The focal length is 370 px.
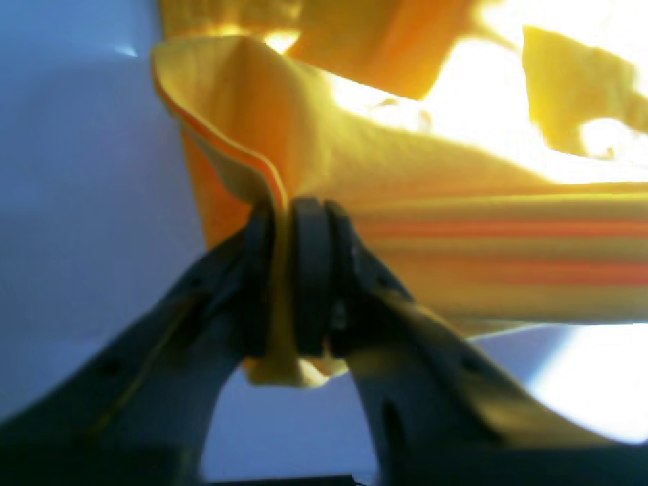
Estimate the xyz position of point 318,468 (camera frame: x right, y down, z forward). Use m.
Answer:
(-0.003, 0.107, 0.173)

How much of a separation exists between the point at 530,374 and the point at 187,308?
0.614ft

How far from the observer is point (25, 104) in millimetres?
144

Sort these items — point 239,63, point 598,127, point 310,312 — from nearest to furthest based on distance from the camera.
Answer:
point 310,312
point 239,63
point 598,127

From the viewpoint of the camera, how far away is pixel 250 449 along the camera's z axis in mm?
166

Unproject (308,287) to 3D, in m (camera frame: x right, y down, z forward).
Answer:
(-0.004, 0.011, 0.092)

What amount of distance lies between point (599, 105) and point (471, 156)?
0.084m

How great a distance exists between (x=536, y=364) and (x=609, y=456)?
172 mm

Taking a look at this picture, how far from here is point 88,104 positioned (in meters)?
0.147

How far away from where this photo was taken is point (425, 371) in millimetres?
63

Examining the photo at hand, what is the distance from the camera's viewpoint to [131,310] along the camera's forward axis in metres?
0.151

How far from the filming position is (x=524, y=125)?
183 millimetres

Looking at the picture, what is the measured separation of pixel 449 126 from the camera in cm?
16.8

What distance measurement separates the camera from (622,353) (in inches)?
7.89

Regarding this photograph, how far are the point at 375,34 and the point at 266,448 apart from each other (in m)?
0.195

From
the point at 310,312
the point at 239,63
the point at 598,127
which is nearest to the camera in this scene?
the point at 310,312

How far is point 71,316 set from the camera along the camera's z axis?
148 millimetres

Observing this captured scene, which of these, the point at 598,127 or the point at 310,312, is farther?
the point at 598,127

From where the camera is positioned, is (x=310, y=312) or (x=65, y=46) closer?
(x=310, y=312)

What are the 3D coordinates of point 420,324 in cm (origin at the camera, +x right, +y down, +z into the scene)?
(1.9, 1.6, 7.3)

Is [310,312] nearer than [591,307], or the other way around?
[310,312]

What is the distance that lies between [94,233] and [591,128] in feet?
0.792

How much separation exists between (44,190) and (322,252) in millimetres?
131
